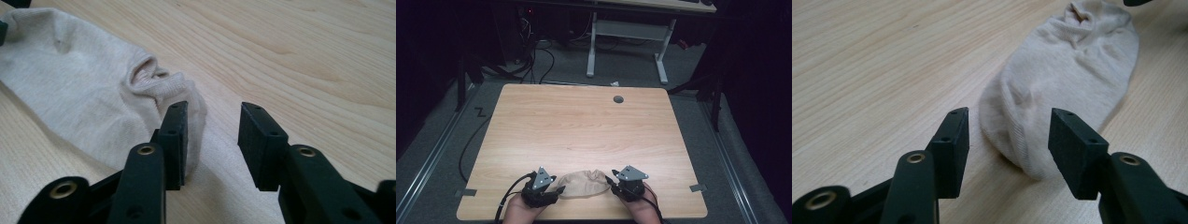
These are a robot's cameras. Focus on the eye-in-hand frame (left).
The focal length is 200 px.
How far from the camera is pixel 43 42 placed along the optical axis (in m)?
0.165

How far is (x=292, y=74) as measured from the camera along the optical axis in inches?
7.17

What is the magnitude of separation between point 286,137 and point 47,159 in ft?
0.457

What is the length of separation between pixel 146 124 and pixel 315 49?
0.187 meters

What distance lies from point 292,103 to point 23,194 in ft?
0.624

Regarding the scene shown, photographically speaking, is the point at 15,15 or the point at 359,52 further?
the point at 359,52

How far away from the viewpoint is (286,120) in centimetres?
15.5

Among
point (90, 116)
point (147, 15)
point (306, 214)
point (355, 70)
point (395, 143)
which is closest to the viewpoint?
point (306, 214)

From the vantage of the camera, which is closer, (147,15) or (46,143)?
(46,143)

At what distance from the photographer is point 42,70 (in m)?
0.154

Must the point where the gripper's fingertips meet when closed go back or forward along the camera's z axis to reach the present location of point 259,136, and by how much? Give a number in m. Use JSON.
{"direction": "back", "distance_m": 0.035}

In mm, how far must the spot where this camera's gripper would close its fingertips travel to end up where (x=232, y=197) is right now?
47

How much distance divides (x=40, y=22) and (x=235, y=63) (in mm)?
165

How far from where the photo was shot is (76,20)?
0.165 metres

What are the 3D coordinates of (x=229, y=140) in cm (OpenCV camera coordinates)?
(2.2, 2.0, 14.2)

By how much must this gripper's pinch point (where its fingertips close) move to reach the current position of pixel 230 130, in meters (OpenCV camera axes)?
(0.014, 0.007, 0.033)

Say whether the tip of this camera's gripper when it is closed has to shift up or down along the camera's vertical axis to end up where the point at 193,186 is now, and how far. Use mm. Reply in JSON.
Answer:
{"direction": "down", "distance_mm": 39}

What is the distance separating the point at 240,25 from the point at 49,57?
0.182 metres

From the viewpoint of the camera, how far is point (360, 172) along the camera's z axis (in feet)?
0.443

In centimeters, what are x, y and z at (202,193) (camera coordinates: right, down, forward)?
(0.3, 4.9, 12.1)

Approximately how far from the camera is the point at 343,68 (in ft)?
0.631

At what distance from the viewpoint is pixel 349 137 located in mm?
150

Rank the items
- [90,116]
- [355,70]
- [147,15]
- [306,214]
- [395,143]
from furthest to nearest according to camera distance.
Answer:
[147,15] > [355,70] > [395,143] > [90,116] > [306,214]

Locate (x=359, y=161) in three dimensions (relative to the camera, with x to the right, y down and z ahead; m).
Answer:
(0.111, 0.035, 0.139)

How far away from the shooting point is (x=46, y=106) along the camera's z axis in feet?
0.437

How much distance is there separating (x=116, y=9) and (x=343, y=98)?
241 mm

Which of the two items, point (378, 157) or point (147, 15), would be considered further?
point (147, 15)
